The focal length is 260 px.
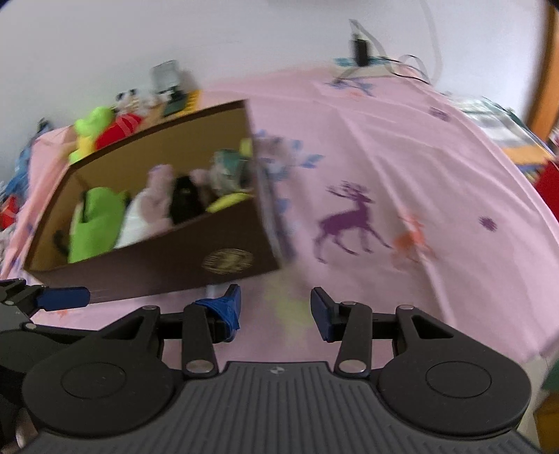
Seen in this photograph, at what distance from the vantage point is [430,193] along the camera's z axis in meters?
0.307

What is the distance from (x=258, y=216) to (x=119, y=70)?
704mm

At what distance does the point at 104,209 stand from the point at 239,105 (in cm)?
22.5

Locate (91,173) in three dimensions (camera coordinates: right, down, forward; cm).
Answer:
(-31.5, -9.1, 34.7)

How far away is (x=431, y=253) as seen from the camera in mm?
256

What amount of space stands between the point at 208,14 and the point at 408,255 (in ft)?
2.308

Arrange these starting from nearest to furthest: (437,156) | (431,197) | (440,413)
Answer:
(440,413) → (431,197) → (437,156)

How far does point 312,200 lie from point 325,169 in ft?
0.205

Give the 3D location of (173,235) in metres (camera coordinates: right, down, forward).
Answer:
(-0.084, 0.006, 0.196)

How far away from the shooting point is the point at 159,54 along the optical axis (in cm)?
54.1

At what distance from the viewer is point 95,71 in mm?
510

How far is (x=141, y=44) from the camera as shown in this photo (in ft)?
1.645

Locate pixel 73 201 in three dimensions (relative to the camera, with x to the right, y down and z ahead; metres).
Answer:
(-0.337, -0.043, 0.328)

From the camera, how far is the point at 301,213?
1.060 ft

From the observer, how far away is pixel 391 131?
0.399 meters

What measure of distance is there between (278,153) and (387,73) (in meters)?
0.418

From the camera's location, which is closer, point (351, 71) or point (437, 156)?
point (437, 156)

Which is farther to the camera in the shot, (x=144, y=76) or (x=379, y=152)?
(x=144, y=76)

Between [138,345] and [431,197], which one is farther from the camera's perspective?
[431,197]

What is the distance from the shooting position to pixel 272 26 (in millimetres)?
539

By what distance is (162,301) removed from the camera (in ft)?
0.900

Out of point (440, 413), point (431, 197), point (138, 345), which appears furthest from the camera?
point (431, 197)

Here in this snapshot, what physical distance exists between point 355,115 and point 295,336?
398 mm
